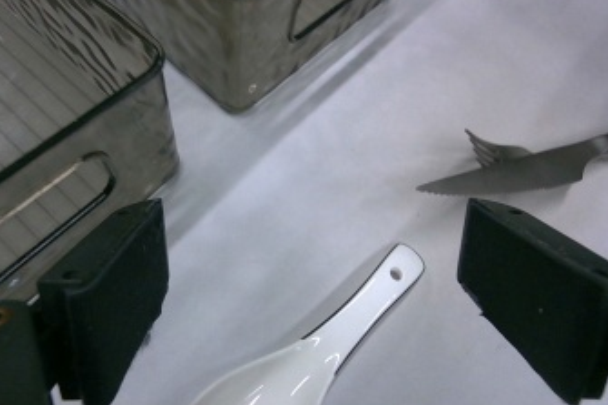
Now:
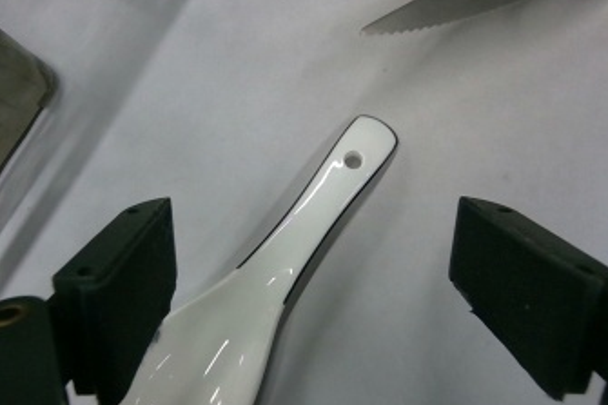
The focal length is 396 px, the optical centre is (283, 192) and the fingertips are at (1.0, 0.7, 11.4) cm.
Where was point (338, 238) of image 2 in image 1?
[376, 333]
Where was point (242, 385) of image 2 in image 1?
out of view
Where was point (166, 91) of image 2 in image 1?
[259, 193]
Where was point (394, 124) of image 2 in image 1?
[423, 254]
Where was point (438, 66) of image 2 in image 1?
[454, 220]
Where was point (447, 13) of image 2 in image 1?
[468, 190]
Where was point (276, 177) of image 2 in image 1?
[332, 275]
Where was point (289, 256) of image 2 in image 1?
[342, 339]
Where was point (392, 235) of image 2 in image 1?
[416, 338]
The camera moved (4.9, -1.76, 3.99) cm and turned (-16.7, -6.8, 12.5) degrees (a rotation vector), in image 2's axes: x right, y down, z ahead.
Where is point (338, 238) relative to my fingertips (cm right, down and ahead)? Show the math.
Same point in image 1: (376, 333)
Lens distortion: small
With the camera's turn undone = (376, 333) rotated by (16.7, 6.8, -12.5) degrees = (437, 188)
Parallax in x = 437 - 338 = 99 px
Pixels from centre = 437 - 283 = 154 px
Depth = (focal length * move right - pixels from centre * move ahead) / parallax = (396 * 4.9 - 154 * 3.99) / 99 = (1940.4 - 614.46) / 99 = 1325.94 / 99 = 13.4 cm
Right of the camera = (x - centre x) * depth / focal length = (338 - 283) * 13.4 / 396 = 1.9 cm
Down from the camera = (y - centre y) * depth / focal length = (238 - 192) * 13.4 / 396 = 1.6 cm
Offset = (right, down, depth) - fingertips = (1.9, 1.6, 13.4) - (1.0, 0.7, 11.4) = (0.9, 0.9, 2.0) cm
If I closed now, would that point be between the fingertips? no
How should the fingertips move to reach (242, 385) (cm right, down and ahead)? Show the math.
Same point in image 1: out of view, so can't triangulate
Depth by eye: about 12.2 cm
Right of the camera = (x - centre x) * depth / focal length = (242 - 283) * 12.2 / 396 = -1.3 cm
Down from the camera = (y - centre y) * depth / focal length = (385 - 192) * 12.2 / 396 = 5.9 cm
Offset = (right, down, depth) - fingertips = (-1.3, 5.9, 12.2) - (1.0, 0.7, 11.4) = (-2.3, 5.2, 0.8) cm
If I closed now, would that point be between the fingertips? no
